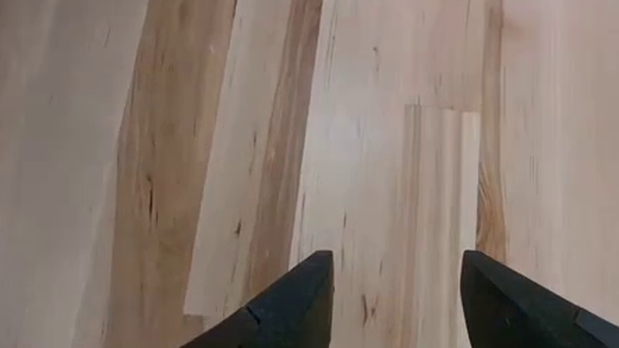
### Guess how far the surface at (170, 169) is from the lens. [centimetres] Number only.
22.3

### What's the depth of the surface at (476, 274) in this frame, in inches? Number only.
3.6

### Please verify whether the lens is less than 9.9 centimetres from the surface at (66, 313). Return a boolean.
False

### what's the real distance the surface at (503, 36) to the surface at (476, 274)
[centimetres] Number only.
18.9

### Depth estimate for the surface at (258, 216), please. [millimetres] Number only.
217

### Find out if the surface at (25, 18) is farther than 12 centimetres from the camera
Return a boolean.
True

